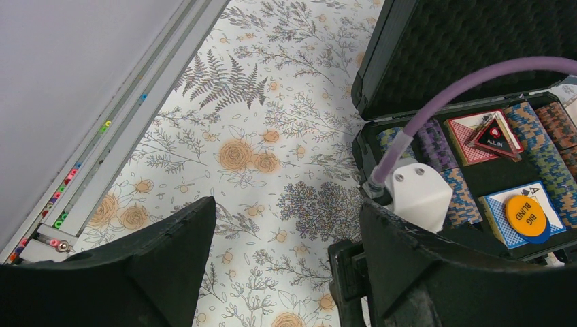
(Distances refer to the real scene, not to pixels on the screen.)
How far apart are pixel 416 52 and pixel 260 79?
0.221 m

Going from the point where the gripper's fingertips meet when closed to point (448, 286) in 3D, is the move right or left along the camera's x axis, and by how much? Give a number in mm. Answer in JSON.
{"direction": "right", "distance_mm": 37}

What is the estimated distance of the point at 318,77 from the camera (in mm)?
448

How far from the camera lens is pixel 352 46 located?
0.479 meters

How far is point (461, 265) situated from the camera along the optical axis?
63mm

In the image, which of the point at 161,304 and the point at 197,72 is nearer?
the point at 161,304

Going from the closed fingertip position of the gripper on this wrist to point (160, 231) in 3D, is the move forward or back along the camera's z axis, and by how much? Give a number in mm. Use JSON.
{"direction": "back", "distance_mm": 54}

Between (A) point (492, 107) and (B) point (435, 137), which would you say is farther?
(A) point (492, 107)

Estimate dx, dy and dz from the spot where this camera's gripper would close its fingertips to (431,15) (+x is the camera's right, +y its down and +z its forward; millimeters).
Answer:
(125, -151, 103)

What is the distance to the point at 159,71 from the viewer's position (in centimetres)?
43.1

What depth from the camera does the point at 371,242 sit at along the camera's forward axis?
0.124 m

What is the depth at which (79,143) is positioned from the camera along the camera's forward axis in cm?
40.6

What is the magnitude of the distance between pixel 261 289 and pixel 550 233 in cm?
34.8

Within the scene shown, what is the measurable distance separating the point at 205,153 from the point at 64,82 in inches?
7.12

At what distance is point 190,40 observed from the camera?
17.72 inches

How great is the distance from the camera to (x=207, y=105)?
40.5cm

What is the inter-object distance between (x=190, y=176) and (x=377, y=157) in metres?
0.235

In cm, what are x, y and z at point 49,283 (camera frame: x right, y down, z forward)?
(-3.9, 1.9, 4.7)

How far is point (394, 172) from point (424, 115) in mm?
54

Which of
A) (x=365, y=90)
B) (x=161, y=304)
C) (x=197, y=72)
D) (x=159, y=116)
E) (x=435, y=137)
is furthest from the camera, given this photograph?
(x=197, y=72)

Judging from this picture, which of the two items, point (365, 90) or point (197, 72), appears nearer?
point (365, 90)

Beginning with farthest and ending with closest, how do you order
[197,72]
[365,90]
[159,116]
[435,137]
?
[197,72] > [159,116] > [435,137] > [365,90]

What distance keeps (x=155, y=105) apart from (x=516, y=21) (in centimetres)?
43.9

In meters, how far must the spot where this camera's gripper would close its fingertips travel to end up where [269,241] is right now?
0.221

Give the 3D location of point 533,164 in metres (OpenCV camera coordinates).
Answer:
(0.324, -0.003, 0.384)

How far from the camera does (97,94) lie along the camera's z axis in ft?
1.322

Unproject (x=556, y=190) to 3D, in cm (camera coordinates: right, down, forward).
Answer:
(34.2, 3.0, 37.1)
